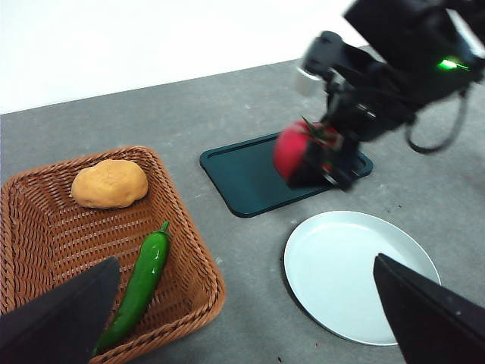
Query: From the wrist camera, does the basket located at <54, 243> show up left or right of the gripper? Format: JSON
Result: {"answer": "left"}
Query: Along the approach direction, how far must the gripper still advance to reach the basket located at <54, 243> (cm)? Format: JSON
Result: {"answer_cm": 27.5}
